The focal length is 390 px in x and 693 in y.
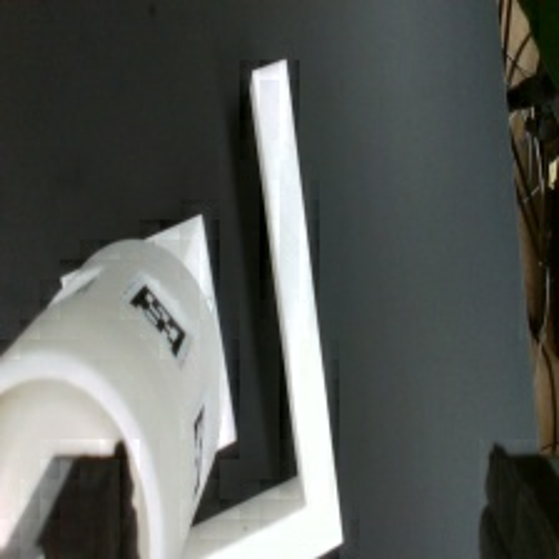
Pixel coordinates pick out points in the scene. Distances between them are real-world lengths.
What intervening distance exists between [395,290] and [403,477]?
7.6 cm

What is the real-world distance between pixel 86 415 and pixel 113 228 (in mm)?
144

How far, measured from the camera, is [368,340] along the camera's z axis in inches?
10.80

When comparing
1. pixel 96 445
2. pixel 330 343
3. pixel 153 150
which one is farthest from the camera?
pixel 330 343

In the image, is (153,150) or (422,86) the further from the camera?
(422,86)

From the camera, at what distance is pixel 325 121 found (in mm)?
265

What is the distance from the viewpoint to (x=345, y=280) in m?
0.271

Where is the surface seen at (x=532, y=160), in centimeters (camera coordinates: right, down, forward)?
(61.8, -15.9, 98.0)

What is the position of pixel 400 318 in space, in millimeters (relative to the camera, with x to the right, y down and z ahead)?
(82, 17, 277)

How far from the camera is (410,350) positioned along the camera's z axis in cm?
27.9

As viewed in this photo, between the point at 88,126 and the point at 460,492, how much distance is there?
0.950ft

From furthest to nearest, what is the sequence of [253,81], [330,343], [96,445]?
[330,343], [253,81], [96,445]

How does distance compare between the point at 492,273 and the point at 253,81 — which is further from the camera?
the point at 492,273

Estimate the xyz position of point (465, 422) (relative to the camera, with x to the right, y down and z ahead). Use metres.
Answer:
(0.132, 0.060, 0.287)

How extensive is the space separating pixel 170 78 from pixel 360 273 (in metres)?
0.144

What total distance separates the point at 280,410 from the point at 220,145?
0.351 feet

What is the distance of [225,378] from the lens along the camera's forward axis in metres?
0.256

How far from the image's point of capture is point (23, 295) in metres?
0.243

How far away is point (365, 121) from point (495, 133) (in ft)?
0.315

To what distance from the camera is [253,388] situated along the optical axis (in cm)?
26.4

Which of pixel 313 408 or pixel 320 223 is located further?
pixel 320 223

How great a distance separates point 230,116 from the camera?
0.256 m

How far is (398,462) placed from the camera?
281mm
